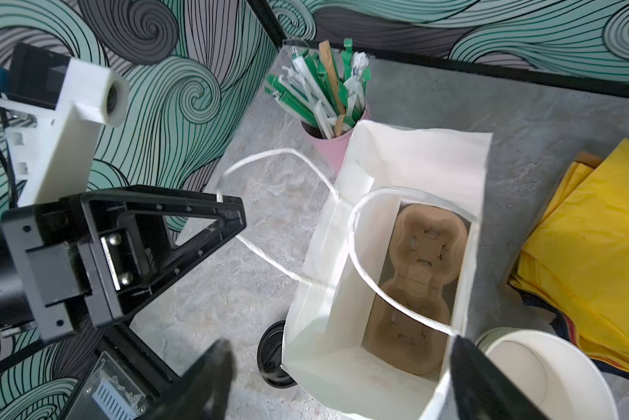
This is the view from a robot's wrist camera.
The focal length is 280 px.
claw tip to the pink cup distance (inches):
14.0
